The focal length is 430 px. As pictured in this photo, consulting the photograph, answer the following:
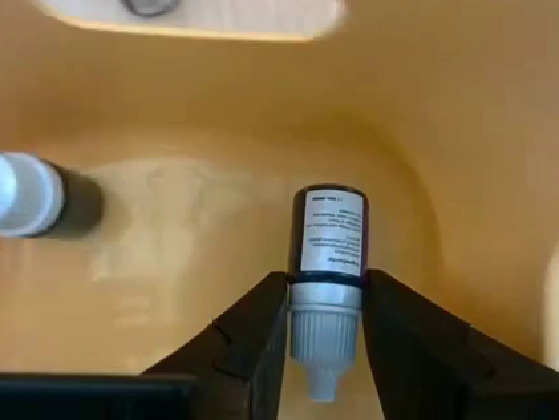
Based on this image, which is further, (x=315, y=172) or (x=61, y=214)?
(x=315, y=172)

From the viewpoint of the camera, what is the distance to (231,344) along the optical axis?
6.6 centimetres

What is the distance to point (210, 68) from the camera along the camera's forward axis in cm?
10.5

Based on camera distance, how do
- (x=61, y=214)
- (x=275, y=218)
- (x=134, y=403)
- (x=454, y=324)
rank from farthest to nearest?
(x=275, y=218), (x=61, y=214), (x=454, y=324), (x=134, y=403)

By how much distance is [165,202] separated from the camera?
123mm

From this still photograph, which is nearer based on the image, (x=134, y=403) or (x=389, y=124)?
(x=134, y=403)

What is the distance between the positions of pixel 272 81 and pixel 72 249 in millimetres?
72

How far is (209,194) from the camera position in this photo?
0.408 feet

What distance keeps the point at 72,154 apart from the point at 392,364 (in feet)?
0.328

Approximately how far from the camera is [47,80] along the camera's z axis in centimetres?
10.2

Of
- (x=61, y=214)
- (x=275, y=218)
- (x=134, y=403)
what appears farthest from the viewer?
(x=275, y=218)

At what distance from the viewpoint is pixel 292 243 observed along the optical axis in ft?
0.325

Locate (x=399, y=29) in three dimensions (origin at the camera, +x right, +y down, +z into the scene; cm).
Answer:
(2.5, -3.8, 9.1)

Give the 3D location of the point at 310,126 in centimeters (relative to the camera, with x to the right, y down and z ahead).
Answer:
(0.9, -2.4, 12.3)

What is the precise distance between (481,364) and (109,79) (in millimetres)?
100

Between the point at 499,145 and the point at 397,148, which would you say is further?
the point at 397,148

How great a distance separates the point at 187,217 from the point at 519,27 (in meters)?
0.090

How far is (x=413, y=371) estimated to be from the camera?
0.069m

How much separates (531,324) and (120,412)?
7.9 cm

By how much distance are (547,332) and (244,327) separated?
56 mm

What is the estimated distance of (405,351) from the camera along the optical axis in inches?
2.85

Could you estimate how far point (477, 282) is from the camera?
10.0cm

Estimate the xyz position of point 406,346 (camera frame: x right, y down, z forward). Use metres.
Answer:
(0.021, 0.023, 0.072)
